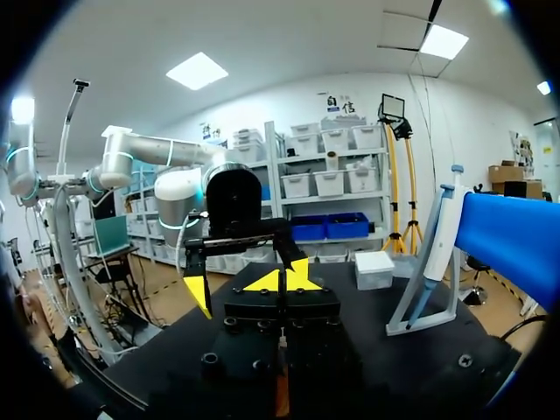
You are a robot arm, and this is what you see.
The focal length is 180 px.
- Would you say the spot at pixel [145, 192] sits under 200 centimeters away from the camera?
- no
- Would you say the small white box at [376, 267] sits under 27 centimeters away from the camera?
- no
- Would you say the spot at pixel [295, 153] sits under 460 centimeters away from the camera?
- yes
- Would you say the spot at pixel [227, 276] sits under 380 centimeters away from the camera?
- yes
- Would you say the spot at pixel [333, 157] sits under 100 centimeters away from the camera?
- no
- Would you say the spot at pixel [284, 214] sits under 400 centimeters away from the camera?
- yes
